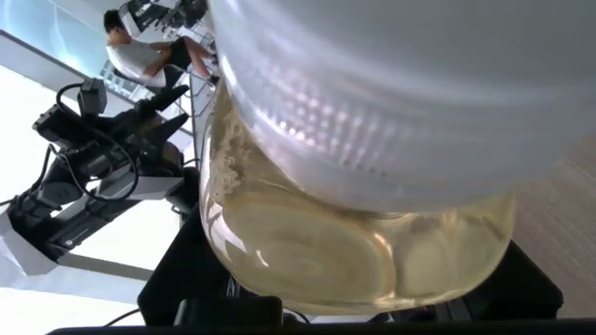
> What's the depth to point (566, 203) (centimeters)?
About 30.8 cm from the camera.
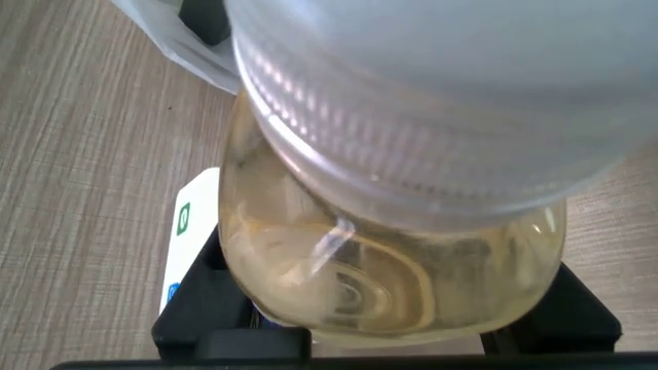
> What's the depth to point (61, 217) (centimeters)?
About 17.3 cm from the camera.
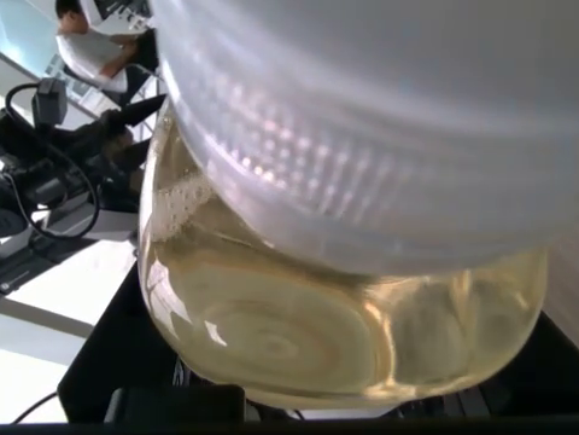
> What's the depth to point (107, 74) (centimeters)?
About 274.9 cm from the camera.
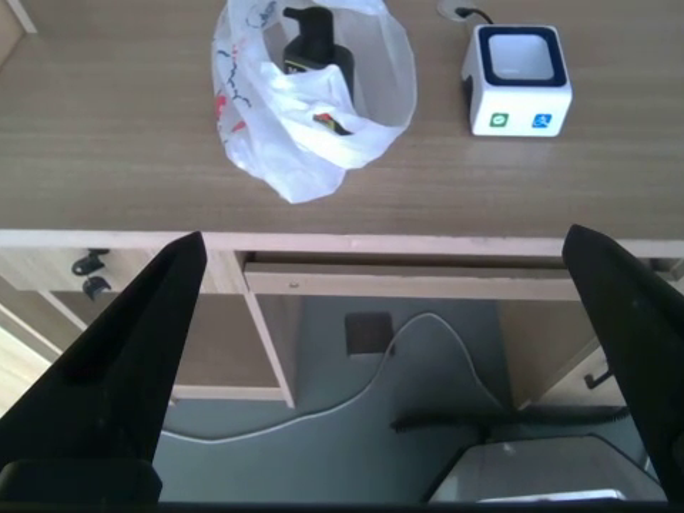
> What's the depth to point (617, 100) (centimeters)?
About 55.0 cm from the camera.
